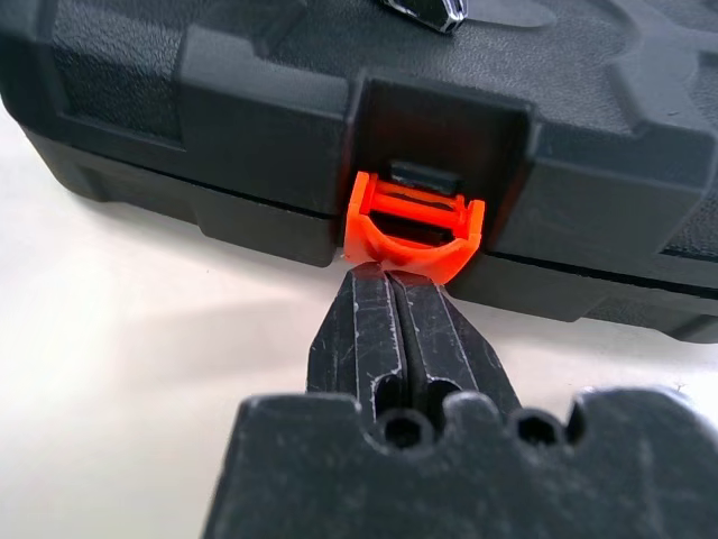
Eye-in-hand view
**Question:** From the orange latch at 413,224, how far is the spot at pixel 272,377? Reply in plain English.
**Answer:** approx 5.4 cm

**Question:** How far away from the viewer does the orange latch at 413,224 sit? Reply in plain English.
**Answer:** The orange latch at 413,224 sits about 9.8 cm away.

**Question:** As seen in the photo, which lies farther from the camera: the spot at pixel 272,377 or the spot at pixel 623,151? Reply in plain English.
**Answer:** Looks like the spot at pixel 272,377.

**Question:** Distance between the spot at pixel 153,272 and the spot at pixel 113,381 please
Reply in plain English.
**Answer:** Looks like 3.3 cm.

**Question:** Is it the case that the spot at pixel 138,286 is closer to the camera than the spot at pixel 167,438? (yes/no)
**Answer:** No

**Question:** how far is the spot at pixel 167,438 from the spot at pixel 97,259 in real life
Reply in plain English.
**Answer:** About 5.9 cm, straight-line.

